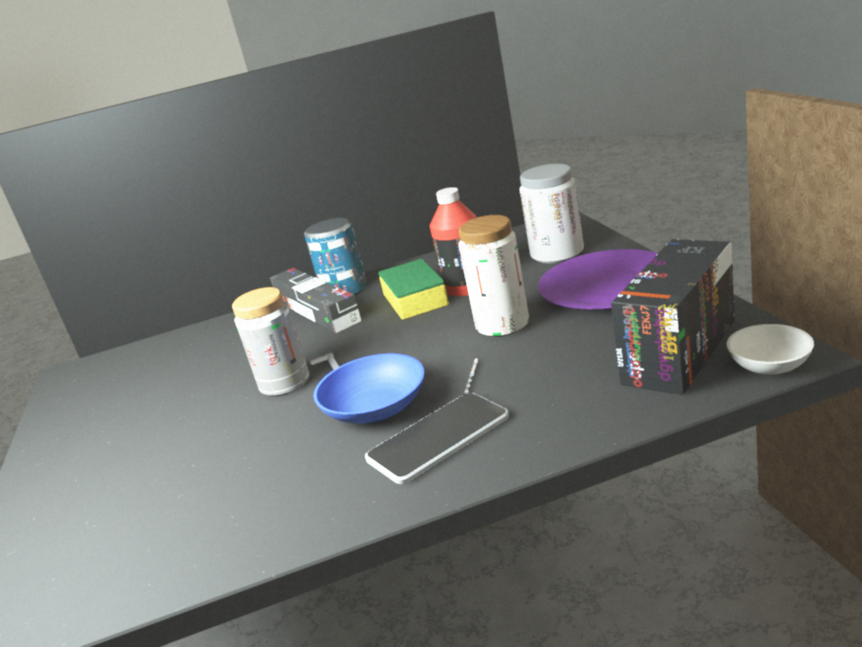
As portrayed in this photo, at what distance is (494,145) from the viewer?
156.4cm

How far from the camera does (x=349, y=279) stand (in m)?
1.20

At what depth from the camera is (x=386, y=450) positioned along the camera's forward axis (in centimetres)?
80.0

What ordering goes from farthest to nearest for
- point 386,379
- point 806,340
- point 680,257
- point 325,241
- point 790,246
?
point 790,246 > point 325,241 > point 386,379 > point 680,257 > point 806,340

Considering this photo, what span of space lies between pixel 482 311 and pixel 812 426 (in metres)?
0.87

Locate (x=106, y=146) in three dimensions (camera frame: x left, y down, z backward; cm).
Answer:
(56.8, -31.0, -136.5)

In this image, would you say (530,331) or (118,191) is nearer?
(530,331)

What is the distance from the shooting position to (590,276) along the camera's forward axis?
1087 mm

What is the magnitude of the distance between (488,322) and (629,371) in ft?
0.71

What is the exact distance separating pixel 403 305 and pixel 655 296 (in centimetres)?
40.3

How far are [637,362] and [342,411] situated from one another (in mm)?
332

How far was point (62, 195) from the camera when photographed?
137.5 centimetres

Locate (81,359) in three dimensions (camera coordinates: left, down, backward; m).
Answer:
(0.541, 0.056, -1.208)

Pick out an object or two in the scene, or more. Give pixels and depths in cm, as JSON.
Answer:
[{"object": "bowl", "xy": [769, 348], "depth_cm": 82.8}, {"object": "bottle", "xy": [450, 240], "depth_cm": 109.1}]

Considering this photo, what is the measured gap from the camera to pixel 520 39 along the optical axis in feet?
15.72

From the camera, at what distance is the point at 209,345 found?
3.791ft

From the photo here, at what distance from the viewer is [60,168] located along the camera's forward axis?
1.36m

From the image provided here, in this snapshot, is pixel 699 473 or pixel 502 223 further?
pixel 699 473
